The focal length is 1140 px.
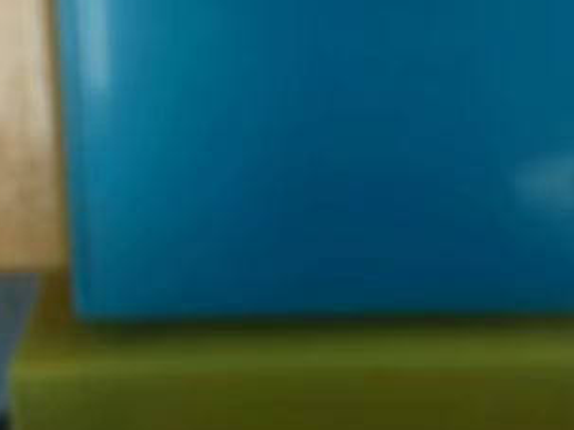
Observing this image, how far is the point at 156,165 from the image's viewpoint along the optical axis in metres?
0.08

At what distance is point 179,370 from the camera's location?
86mm

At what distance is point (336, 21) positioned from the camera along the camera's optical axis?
78 millimetres

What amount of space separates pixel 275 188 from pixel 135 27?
0.050 ft

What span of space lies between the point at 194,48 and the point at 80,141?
11 millimetres

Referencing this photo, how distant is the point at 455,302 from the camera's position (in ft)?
0.28

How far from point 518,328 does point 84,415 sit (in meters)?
0.03

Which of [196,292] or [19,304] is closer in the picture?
[196,292]

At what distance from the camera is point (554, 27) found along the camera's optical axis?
7.9 centimetres

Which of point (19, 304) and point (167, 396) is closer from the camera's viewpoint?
point (167, 396)

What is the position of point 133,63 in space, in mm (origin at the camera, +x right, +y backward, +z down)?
(-11, -79, -11)

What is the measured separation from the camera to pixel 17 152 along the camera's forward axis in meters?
0.09

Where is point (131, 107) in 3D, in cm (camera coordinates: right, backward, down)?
(-1.1, -8.0, -0.8)

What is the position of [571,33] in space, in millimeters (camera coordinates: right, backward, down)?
(20, -79, -13)

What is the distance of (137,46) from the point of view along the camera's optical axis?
7.9 centimetres

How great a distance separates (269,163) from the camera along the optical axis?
0.08 m

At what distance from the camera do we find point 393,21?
7.9cm

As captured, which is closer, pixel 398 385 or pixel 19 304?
pixel 398 385

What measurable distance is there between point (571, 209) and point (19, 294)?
58mm

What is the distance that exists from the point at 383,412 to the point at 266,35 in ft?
0.10
